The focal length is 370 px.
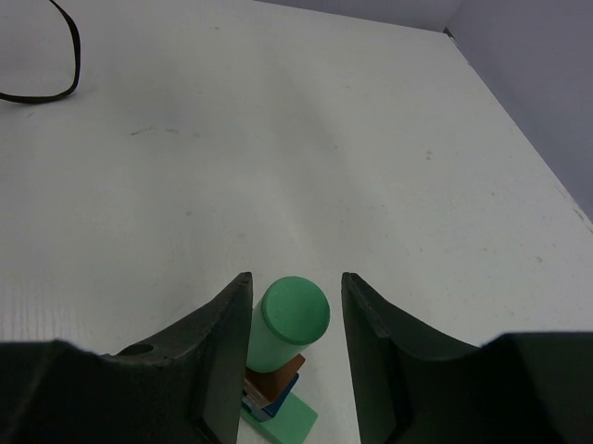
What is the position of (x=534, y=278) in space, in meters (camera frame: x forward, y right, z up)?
(0.417, 0.266, -0.059)

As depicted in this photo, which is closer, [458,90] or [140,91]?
[140,91]

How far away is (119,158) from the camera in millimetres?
316

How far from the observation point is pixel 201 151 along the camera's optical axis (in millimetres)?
352

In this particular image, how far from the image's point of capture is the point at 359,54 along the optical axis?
1.838ft

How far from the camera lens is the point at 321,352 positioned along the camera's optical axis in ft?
0.931

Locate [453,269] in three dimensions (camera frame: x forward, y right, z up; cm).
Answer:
(38.1, 15.7, -4.4)

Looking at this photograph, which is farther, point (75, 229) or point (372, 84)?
point (372, 84)

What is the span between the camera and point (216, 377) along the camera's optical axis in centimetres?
7.8

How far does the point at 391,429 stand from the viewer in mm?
70

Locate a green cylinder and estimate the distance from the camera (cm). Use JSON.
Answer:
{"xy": [293, 318], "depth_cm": 15.1}

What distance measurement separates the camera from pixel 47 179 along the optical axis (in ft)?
0.929

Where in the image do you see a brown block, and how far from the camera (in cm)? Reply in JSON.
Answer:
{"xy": [273, 380], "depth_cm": 18.9}

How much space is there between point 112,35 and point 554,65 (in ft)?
2.139

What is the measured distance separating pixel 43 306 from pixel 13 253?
4.5cm

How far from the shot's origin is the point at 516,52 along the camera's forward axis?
641 millimetres

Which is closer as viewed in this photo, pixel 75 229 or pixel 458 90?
pixel 75 229

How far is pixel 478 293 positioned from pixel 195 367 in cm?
37.1

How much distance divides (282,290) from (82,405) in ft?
0.395
